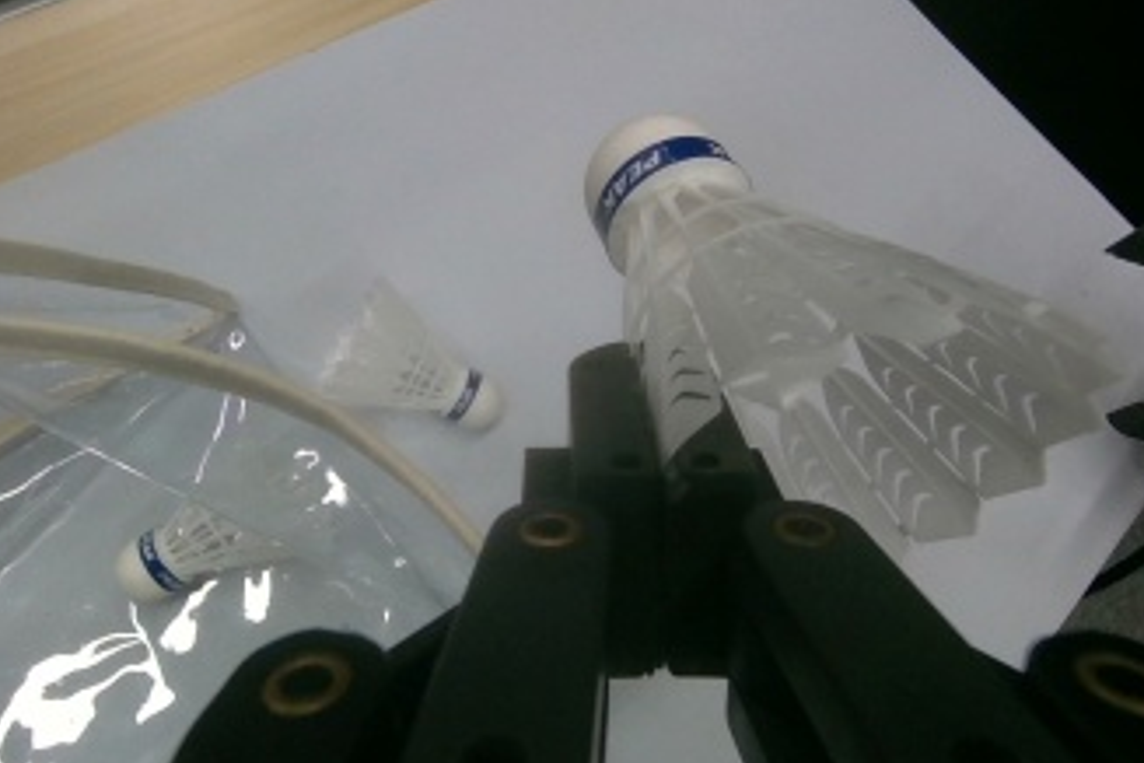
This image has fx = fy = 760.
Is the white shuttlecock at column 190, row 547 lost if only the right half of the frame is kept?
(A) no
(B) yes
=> B
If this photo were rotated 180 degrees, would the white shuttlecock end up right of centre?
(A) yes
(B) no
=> A
